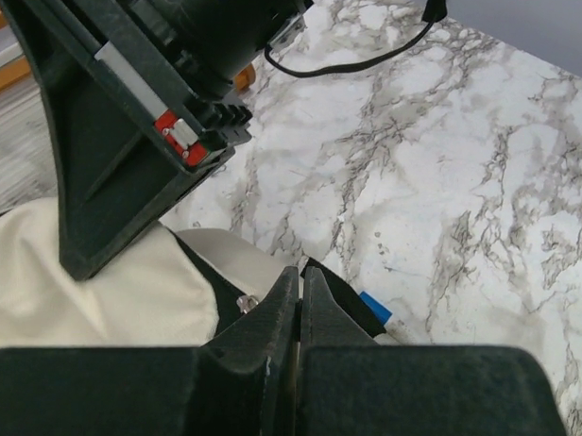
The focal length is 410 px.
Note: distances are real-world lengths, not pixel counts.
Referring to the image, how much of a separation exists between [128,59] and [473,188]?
1.210 feet

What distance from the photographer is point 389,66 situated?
504mm

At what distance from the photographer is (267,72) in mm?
486

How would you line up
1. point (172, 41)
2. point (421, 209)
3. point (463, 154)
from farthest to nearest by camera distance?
1. point (463, 154)
2. point (421, 209)
3. point (172, 41)

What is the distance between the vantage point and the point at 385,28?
54.1 centimetres

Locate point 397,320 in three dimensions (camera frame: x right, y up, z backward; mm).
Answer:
(90, -87, -338)

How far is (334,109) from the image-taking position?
461 mm

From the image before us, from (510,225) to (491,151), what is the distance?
9.5 cm

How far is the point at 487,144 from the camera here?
17.55 inches

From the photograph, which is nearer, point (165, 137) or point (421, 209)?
point (165, 137)

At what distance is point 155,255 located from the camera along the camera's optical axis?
19.8 cm

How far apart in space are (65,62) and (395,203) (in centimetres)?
30.9

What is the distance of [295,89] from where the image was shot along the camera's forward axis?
474 millimetres

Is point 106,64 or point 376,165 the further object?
point 376,165

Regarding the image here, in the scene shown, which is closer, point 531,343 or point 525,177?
point 531,343

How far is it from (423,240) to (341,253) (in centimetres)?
8.2

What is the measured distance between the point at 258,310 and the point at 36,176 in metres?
0.377

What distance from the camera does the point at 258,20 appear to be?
0.149 metres

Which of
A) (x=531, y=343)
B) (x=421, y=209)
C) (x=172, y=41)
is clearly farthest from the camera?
(x=421, y=209)

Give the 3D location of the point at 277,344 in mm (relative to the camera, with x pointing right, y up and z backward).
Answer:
(-2, -25, -79)

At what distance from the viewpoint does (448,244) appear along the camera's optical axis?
1.244ft

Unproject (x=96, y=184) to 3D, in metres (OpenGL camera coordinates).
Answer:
(-0.079, 0.014, -0.174)

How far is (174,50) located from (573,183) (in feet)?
1.472
